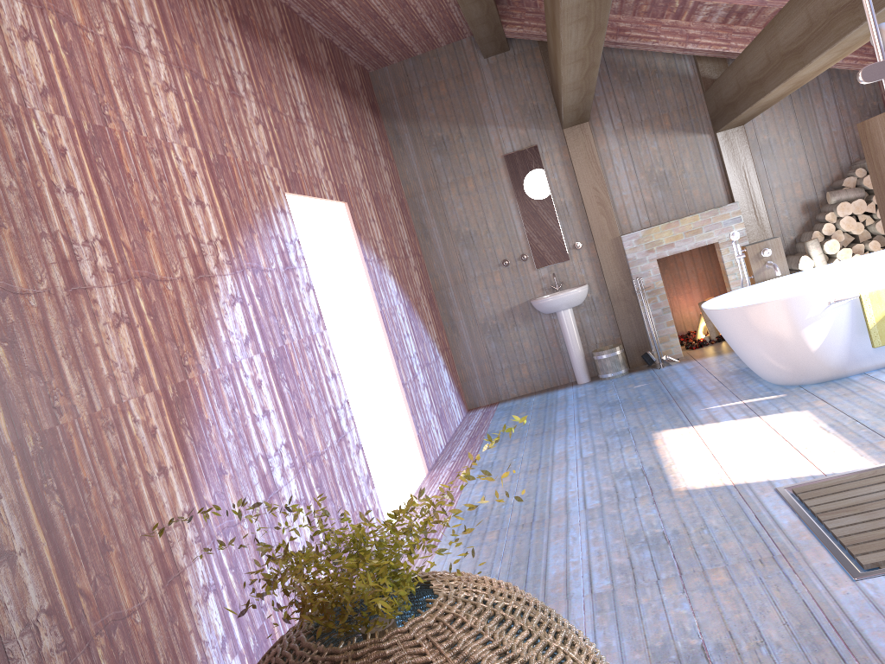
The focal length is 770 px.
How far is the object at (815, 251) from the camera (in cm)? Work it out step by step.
Edges: (809, 240), (821, 267)
Physical size ≈ 26.6 cm
Size in the image = √((821 − 809)² + (267 − 240)²) = 30 px
Distance = focal length × physical size / size in the image = 770 × 26.6 / 30 = 682.7 cm
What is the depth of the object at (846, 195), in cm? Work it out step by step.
Edges: (826, 197), (866, 192)
Physical size ≈ 36.8 cm
Size in the image = √((866 − 826)² + (197 − 192)²) = 40 px
Distance = focal length × physical size / size in the image = 770 × 36.8 / 40 = 708.4 cm
